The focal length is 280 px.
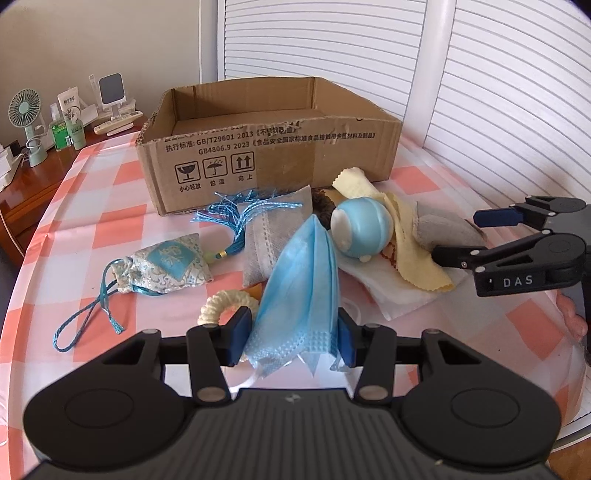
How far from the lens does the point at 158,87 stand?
751 mm

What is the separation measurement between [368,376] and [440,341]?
0.107 ft

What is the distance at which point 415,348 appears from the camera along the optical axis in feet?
0.283

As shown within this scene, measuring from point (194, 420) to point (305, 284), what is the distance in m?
0.091

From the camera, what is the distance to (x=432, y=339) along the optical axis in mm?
81

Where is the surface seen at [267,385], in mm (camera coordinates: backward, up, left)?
(-143, -79, 14)

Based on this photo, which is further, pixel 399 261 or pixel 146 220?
pixel 146 220

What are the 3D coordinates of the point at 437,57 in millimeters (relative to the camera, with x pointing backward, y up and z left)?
(-319, 304, -232)

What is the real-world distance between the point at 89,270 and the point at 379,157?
29.4 centimetres

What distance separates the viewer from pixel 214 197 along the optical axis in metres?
0.239

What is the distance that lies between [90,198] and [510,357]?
43.8 centimetres

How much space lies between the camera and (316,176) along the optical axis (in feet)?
0.847

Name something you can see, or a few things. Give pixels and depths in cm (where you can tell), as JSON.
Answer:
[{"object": "white cloth", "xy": [399, 292], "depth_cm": 17.7}, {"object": "blue tassel", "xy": [236, 214], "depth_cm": 23.4}, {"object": "blue ball toy", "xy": [362, 231], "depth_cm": 18.6}, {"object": "open cardboard box", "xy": [266, 155], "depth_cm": 22.6}, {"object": "patterned drawstring pouch", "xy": [166, 264], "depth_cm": 17.4}, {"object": "cream rope ring", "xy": [225, 303]}]

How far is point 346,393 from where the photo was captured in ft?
0.193

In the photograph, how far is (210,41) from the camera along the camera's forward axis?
742 millimetres

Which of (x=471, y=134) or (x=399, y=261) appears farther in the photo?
(x=471, y=134)

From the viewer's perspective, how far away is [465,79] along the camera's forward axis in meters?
0.307

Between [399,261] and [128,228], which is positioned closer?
[399,261]
